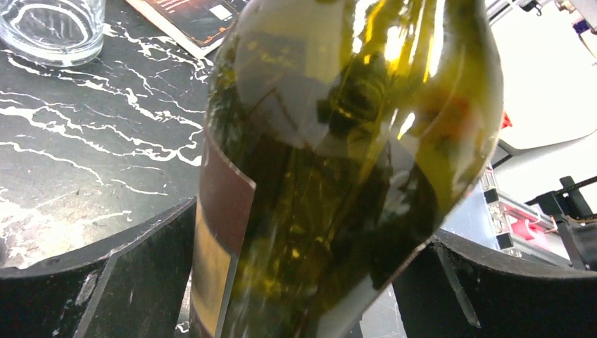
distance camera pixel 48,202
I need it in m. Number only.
0.262

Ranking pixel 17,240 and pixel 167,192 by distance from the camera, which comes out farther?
pixel 167,192

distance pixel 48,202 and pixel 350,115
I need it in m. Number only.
0.304

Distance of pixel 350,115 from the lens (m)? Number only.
0.060

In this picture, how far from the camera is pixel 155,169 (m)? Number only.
0.325

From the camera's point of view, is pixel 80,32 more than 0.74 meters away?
nope

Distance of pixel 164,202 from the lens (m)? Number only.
0.314

